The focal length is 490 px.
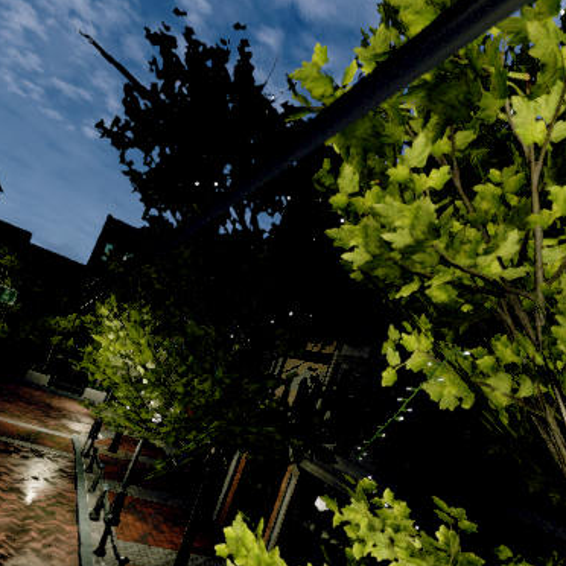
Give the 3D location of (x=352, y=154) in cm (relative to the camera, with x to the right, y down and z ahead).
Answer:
(44, -79, 309)

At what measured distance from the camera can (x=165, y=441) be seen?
8.46m

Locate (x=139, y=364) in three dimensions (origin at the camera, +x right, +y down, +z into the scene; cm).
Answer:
(-299, 174, 1021)

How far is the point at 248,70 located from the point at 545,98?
7.37 meters

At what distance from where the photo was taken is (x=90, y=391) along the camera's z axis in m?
32.4

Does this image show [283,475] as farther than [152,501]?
No

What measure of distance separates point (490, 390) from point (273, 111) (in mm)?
11265

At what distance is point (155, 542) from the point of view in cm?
1218

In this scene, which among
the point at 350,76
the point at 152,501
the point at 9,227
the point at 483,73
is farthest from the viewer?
the point at 9,227

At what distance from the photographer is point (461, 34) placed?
0.37 m

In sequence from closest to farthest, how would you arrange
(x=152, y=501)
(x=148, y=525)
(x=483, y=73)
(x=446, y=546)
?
(x=483, y=73), (x=446, y=546), (x=148, y=525), (x=152, y=501)

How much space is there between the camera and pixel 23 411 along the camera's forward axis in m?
22.7

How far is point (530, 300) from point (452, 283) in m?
0.32

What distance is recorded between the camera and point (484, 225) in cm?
195

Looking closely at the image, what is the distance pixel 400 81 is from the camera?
0.44 metres

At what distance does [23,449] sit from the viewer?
55.0ft

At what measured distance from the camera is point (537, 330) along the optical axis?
2.01m

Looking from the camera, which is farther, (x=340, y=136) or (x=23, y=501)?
(x=23, y=501)

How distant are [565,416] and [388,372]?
813 millimetres

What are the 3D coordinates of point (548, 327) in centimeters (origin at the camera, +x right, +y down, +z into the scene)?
(109, 19, 195)

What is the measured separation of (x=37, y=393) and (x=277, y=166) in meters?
32.3

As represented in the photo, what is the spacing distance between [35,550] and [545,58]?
12159 millimetres

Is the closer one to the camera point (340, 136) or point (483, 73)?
point (483, 73)
